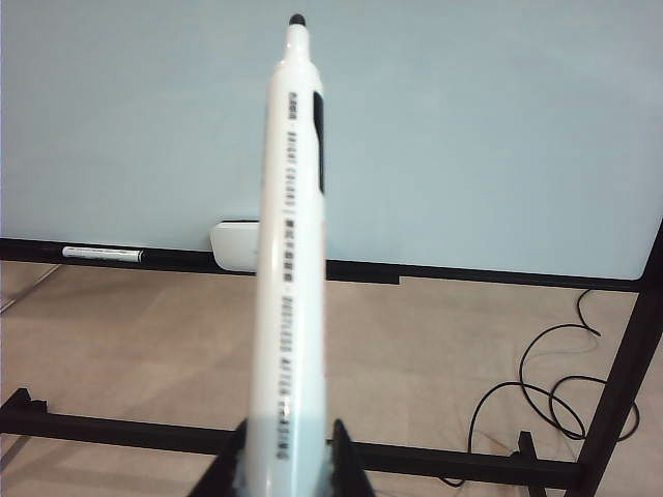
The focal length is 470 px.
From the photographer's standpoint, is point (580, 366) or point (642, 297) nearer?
point (642, 297)

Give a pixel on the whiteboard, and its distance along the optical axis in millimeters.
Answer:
(497, 136), 484 millimeters

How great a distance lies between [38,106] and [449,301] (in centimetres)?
138.3

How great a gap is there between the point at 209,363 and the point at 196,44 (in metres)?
1.10

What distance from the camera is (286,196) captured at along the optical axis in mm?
96

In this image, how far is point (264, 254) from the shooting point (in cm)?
9.2

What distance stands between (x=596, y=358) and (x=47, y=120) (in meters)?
1.47

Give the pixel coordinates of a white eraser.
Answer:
(236,245)

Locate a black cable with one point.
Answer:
(525, 384)

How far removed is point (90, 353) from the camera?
1.46 m

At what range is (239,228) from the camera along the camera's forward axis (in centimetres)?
55.2

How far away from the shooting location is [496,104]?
469 mm

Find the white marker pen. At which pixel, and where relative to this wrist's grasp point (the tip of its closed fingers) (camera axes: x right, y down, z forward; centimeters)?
(292, 260), offset (0.0, -3.5, -0.5)

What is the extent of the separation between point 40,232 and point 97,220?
0.295ft

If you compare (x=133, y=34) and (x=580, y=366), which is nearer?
(x=133, y=34)

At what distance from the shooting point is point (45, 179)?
1.914ft

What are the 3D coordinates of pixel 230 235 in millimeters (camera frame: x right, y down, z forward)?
(-127, -14, 557)

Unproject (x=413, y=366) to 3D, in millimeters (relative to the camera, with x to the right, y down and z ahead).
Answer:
(223, 348, 1379)

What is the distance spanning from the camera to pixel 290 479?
0.08 m

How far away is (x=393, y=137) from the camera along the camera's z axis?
49.9 cm

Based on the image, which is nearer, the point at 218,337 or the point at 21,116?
the point at 21,116
